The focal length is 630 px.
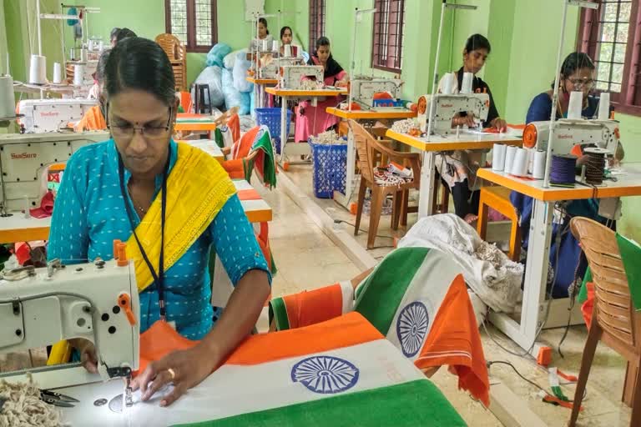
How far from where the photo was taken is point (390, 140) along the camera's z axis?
540 cm

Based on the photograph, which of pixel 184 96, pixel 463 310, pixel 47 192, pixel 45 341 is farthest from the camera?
pixel 184 96

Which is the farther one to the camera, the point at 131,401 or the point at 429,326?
the point at 429,326

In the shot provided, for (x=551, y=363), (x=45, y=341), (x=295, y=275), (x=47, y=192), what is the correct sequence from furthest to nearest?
(x=295, y=275) > (x=551, y=363) > (x=47, y=192) > (x=45, y=341)

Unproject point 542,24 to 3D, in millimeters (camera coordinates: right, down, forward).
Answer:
(1802, -1537, 5098)

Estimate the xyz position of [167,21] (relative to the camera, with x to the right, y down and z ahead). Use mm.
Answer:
(-2823, -3547, 11555)

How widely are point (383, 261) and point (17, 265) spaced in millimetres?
845

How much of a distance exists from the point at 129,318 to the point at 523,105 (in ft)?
16.3

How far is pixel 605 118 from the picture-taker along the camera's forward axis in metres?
3.15

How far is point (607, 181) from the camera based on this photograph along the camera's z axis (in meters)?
2.94

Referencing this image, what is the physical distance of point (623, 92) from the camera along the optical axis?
4301mm

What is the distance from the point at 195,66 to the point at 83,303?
1138 centimetres

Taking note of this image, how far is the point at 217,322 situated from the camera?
1294 mm

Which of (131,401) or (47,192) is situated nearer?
(131,401)

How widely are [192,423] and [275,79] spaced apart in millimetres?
7639

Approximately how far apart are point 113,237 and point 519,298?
7.85 feet

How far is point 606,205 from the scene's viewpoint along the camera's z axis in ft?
9.91

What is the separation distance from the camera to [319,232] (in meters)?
4.82

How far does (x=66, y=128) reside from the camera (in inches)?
119

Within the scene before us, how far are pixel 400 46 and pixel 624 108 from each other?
361 centimetres

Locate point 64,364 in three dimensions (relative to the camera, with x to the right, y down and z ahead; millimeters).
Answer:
(-482, 286, 1182)

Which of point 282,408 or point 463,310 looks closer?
point 282,408

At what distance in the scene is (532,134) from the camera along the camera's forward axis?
294cm
